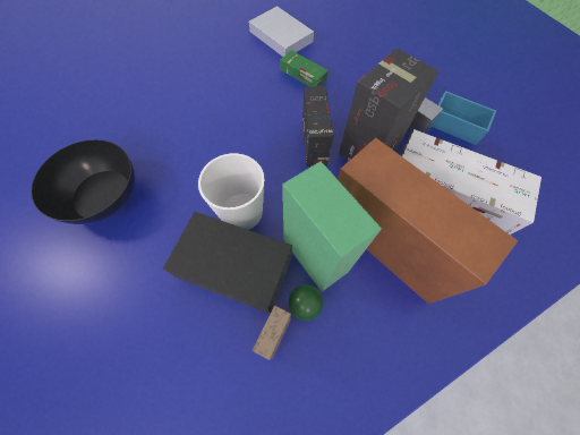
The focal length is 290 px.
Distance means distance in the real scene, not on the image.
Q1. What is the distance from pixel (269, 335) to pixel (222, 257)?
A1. about 4.2 inches

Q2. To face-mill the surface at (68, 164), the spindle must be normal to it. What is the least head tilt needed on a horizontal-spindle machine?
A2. about 26 degrees

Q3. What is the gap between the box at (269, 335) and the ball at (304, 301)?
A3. about 0.2 inches

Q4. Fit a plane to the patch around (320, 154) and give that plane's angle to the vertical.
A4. about 0 degrees

